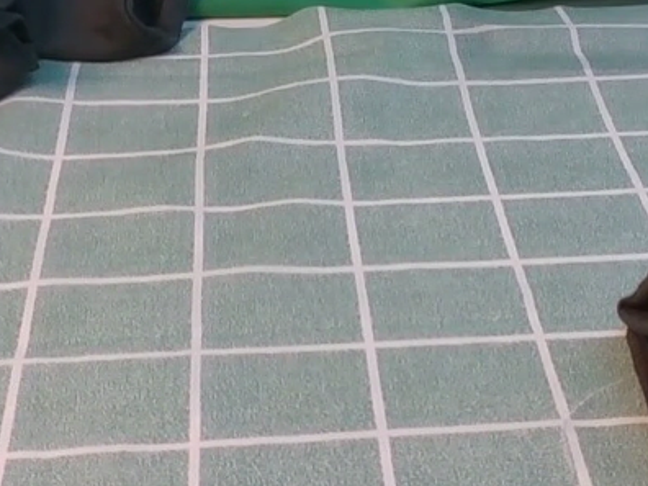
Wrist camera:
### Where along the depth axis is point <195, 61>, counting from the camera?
0.574 m

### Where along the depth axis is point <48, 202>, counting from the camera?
0.482 m

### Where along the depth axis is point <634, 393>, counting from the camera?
0.388 m

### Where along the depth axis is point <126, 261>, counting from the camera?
0.450 m

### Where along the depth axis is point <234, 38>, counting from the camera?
0.591 m

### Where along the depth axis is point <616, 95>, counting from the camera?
0.536 m

